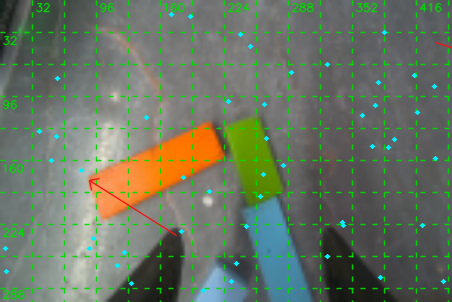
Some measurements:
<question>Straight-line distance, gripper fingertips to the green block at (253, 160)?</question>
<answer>3.2 inches</answer>
